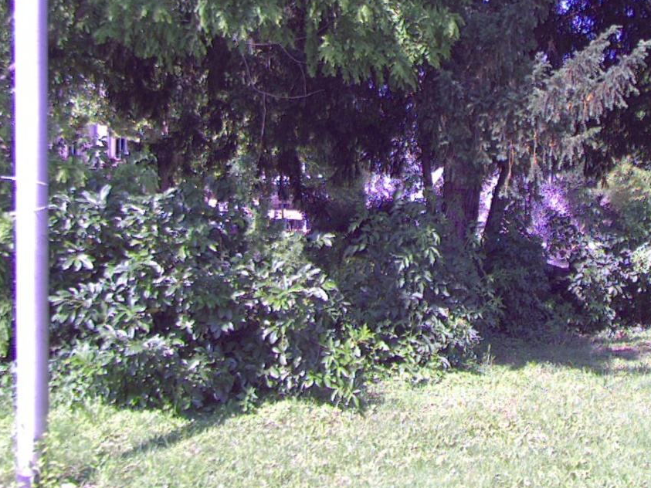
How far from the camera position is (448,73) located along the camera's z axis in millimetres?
6240

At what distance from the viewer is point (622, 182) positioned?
31484 millimetres

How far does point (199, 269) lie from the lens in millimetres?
5329

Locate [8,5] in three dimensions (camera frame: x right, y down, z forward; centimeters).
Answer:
(-153, -111, 376)

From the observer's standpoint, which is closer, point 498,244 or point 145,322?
point 145,322

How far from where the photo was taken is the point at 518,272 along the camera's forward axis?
33.3 ft

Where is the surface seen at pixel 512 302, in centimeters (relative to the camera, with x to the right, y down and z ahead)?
(250, 74, 1000)

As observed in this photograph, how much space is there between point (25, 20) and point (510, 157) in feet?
11.9

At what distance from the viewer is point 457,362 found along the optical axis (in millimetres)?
6942

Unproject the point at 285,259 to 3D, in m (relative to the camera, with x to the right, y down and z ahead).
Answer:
(-0.28, 0.11, 5.49)

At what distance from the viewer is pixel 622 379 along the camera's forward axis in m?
6.44

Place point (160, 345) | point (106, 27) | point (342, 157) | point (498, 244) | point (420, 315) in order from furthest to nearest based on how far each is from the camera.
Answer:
1. point (342, 157)
2. point (498, 244)
3. point (420, 315)
4. point (106, 27)
5. point (160, 345)

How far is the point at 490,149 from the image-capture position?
243 inches

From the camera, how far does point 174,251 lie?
496 cm

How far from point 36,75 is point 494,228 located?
8123 mm

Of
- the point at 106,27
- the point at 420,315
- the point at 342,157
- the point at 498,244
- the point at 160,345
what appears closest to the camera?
the point at 160,345

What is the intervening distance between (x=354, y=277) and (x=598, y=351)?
2860mm

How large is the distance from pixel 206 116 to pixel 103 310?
7.48m

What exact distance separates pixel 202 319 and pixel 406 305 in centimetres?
229

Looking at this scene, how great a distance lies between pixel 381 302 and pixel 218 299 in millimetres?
2099

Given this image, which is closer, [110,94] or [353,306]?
[353,306]

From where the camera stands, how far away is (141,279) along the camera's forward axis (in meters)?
4.98

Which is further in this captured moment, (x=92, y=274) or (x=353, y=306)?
(x=353, y=306)
